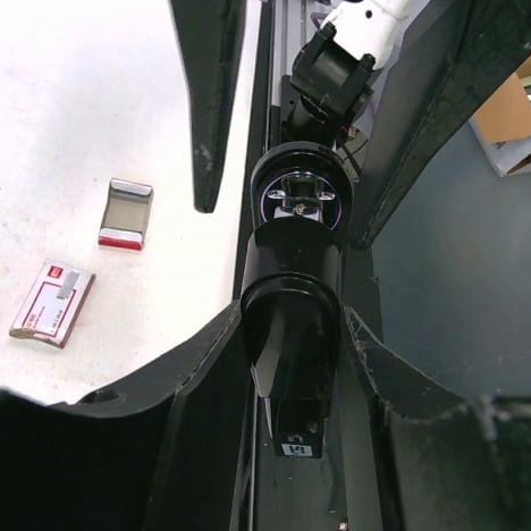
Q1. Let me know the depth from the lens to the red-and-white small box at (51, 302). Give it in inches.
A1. about 14.3 inches

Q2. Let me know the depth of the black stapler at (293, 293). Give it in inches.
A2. about 4.5 inches

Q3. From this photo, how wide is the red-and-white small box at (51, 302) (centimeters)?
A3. about 4.2 centimeters

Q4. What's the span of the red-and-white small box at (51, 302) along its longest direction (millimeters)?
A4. about 63 millimeters

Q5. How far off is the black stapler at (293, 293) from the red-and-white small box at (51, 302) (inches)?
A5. about 12.7 inches

